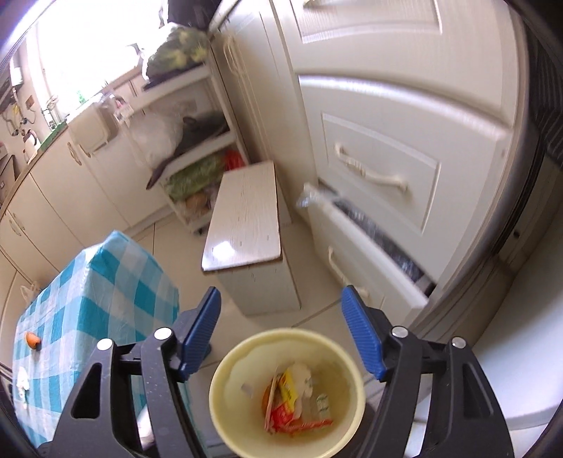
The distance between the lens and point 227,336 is 57 cm.
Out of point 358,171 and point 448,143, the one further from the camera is point 358,171.
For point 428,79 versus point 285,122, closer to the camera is point 428,79.
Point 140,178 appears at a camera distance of 85 cm.
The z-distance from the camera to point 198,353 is 7 cm.
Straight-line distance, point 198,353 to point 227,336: 57 cm.
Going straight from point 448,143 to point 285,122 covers 38 cm.
